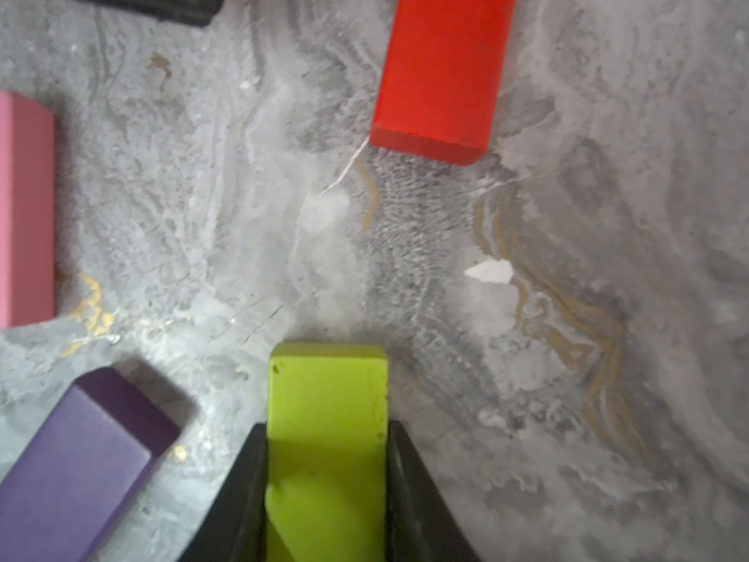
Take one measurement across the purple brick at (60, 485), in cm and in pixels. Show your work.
Real span ~ 2.9 cm
Endpoints: (19, 456), (116, 525)
Span in pixels = sqrt((116 - 19)**2 + (525 - 456)**2) = 119 px
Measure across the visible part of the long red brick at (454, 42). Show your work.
Real span ~ 2.9 cm
Endpoints: (392, 31), (506, 53)
Span in pixels = sqrt((506 - 392)**2 + (53 - 31)**2) = 116 px
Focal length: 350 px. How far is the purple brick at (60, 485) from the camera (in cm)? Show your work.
Distance = focal length * real span / span in pixels = 350 * 2.9 / 119 = 8.5 cm
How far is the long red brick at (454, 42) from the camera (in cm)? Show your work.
Distance = focal length * real span / span in pixels = 350 * 2.9 / 116 = 8.8 cm
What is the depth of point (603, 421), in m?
0.096
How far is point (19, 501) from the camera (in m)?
0.087
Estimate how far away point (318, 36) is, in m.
0.106
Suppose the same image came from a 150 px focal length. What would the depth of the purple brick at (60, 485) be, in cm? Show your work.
Distance = focal length * real span / span in pixels = 150 * 2.9 / 119 = 3.7 cm
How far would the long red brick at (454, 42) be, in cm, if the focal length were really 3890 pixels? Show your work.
Distance = focal length * real span / span in pixels = 3890 * 2.9 / 116 = 97.2 cm
